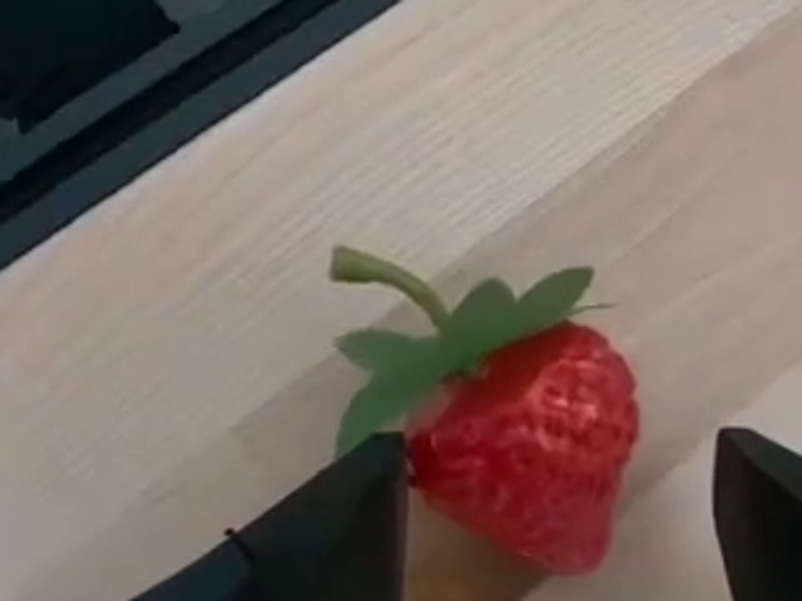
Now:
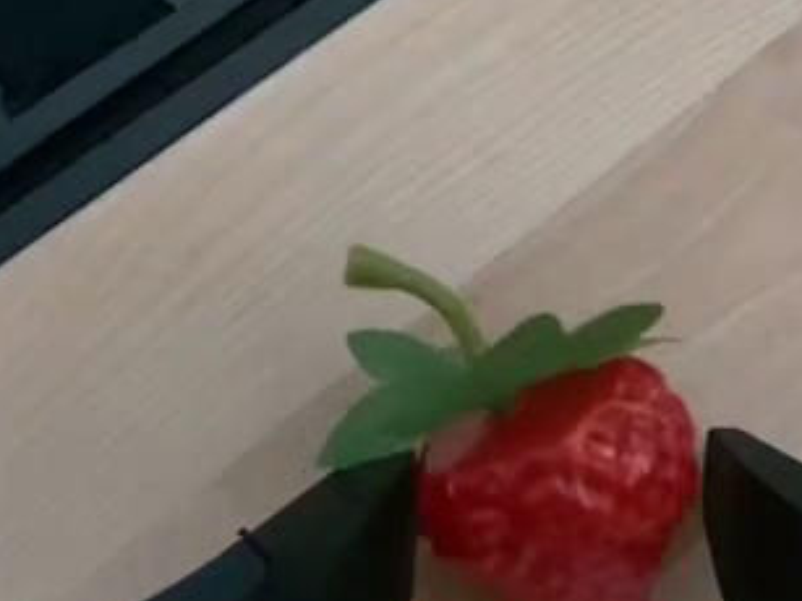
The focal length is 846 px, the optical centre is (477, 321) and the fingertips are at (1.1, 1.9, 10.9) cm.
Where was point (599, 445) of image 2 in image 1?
[554, 397]
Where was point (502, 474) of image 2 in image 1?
[476, 427]
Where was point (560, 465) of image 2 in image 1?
[524, 415]
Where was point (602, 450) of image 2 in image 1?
[556, 401]
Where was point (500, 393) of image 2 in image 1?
[469, 358]
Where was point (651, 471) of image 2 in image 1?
[598, 416]
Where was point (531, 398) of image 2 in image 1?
[496, 361]
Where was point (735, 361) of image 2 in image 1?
[684, 336]
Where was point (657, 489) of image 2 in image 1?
[604, 431]
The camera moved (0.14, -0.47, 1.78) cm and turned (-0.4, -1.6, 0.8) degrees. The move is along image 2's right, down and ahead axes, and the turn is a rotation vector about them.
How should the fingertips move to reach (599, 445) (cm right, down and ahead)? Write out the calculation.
In image 1: (554, 397)
Lens distortion: small
Corrected for the turn = (554, 397) rotated by (0.4, 1.6, -0.8) degrees = (579, 390)
Parallax in y = 390 - 445 = -55 px
Pixels from centre = 390 - 321 = 69 px
Depth = (focal length * move down - pixels from centre * move ahead) / parallax = (846 * (-0.47) - 69 * 1.78) / (-55) = (-397.62 - 122.82) / (-55) = -520.44 / (-55) = 9.5 cm
Right of the camera = (x - centre x) * depth / focal length = (599 - 477) * 9.5 / 846 = 1.4 cm
Down from the camera = (y - centre y) * depth / focal length = (445 - 321) * 9.5 / 846 = 1.4 cm
From the fingertips = (right, down, depth) - fingertips = (1.4, 1.4, 9.5) - (1.1, 1.9, 10.9) = (0.3, -0.5, -1.4) cm
Between the fingers? yes
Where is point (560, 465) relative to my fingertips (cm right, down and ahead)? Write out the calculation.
In image 1: (524, 415)
Lens distortion: small
Corrected for the turn = (524, 415) rotated by (0.4, 1.6, -0.8) degrees = (549, 408)
Parallax in y = 408 - 465 = -57 px
Pixels from centre = 408 - 321 = 87 px
Depth = (focal length * move down - pixels from centre * move ahead) / parallax = (846 * (-0.47) - 87 * 1.78) / (-57) = (-397.62 - 154.86) / (-57) = -552.48 / (-57) = 9.7 cm
Right of the camera = (x - centre x) * depth / focal length = (560 - 477) * 9.7 / 846 = 1.0 cm
Down from the camera = (y - centre y) * depth / focal length = (465 - 321) * 9.7 / 846 = 1.7 cm
From the fingertips = (right, down, depth) - fingertips = (1.0, 1.7, 9.7) - (1.1, 1.9, 10.9) = (-0.1, -0.2, -1.2) cm
Between the fingers? yes
